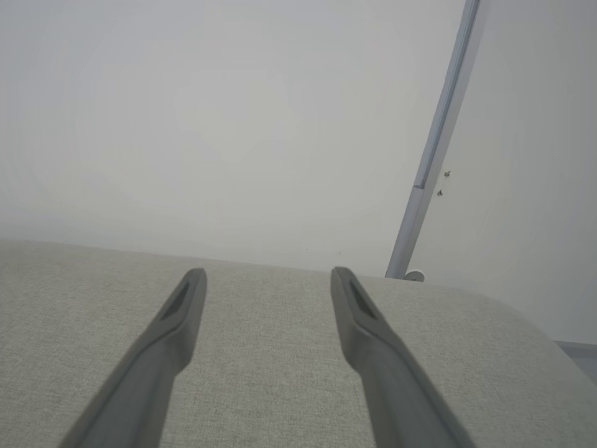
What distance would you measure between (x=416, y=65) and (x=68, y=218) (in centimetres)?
62.7

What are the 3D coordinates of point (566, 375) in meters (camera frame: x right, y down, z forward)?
(0.267, 0.151, 0.329)

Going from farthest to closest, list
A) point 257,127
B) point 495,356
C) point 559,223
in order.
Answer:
point 559,223
point 257,127
point 495,356

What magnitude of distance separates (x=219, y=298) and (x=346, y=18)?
419mm

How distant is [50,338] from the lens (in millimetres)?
256

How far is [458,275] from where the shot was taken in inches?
26.25

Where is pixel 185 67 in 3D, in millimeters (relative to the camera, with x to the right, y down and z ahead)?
(-168, -233, 438)

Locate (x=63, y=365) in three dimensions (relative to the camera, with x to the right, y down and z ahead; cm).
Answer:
(-19.7, 12.0, 23.4)

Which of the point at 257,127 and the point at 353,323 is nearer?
the point at 353,323

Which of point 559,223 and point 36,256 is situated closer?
point 36,256

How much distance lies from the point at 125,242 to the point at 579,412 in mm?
628

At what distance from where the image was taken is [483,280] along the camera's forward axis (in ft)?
2.226

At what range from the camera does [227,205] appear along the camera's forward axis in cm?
52.7

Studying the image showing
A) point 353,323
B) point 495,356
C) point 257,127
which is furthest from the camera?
point 257,127

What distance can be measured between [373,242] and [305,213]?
0.138 metres

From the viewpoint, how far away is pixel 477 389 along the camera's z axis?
0.287 meters

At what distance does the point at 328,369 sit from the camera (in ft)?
0.907

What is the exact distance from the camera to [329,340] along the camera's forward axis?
30.8 cm

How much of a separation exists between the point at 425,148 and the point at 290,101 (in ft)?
0.814

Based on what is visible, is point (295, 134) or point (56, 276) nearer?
point (56, 276)

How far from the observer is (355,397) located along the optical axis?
0.842 feet

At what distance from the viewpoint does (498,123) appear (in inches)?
21.57

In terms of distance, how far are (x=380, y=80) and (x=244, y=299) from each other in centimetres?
37.5
